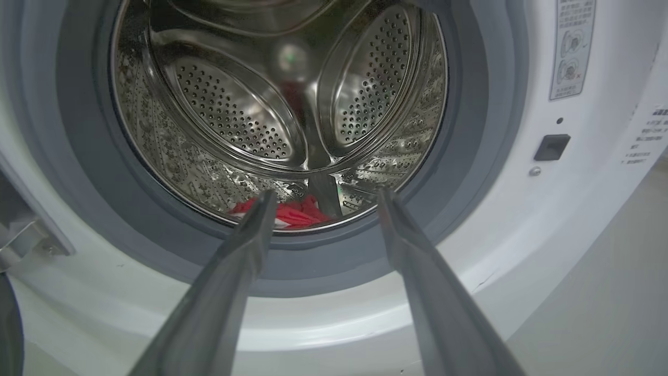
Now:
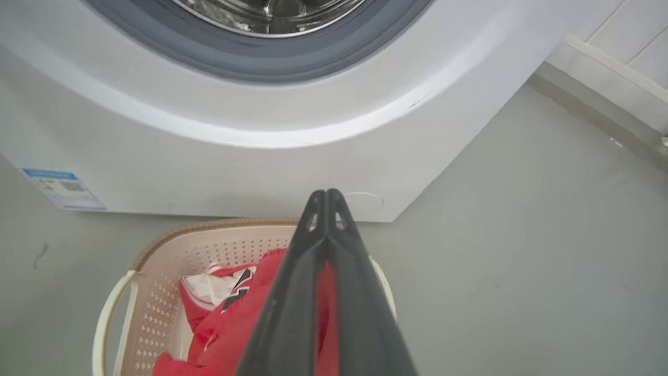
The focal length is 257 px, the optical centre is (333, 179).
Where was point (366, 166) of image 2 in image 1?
hidden
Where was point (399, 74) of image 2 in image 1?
[458, 257]
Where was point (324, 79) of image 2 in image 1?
[380, 276]
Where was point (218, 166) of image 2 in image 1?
[280, 364]
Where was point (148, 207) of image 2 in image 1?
out of view
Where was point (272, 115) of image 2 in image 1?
[330, 312]
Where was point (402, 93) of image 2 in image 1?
[465, 271]
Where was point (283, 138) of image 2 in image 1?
[344, 331]
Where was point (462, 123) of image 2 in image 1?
[540, 283]
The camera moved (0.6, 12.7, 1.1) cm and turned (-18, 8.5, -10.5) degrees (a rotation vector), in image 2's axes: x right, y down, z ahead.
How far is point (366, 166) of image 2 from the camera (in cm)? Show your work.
Match in image 1: hidden, so can't triangulate
Depth ≈ 37.6 cm
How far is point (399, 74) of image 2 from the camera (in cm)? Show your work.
Match in image 1: (458, 257)
Lens distortion: small
With the camera's turn undone = (458, 257) rotated by (18, -8.5, 10.5) degrees = (401, 188)
Shift in y = 188 - 74 = 114 px
Pixels from centre = 188 - 179 = 9 px
Depth = (focal length · move down - pixels from centre · move ahead) / shift = (257 · 12.7 - 9 · 1.1) / 114 = (3263.9 - 9.9) / 114 = 3254 / 114 = 28.5 cm
